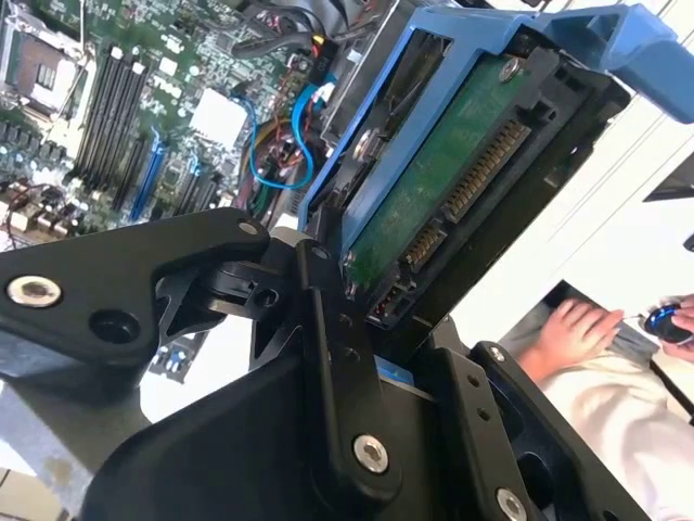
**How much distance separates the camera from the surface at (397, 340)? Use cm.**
11.7

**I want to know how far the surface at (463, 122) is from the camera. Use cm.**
11.0

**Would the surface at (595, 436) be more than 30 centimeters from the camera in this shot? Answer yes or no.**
Yes

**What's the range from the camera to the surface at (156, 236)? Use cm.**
8.8

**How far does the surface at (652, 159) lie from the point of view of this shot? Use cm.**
45.5

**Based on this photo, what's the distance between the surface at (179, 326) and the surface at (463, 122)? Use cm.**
8.9

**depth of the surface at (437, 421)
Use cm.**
9.1

